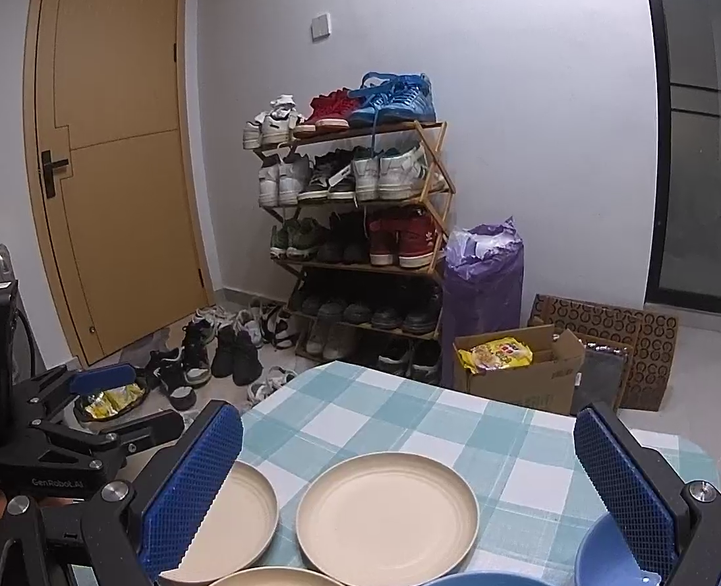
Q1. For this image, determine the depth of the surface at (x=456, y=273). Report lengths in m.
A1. 1.024 m

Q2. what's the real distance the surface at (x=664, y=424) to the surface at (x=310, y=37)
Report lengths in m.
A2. 1.929 m

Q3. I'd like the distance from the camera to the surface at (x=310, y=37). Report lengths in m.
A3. 1.415 m

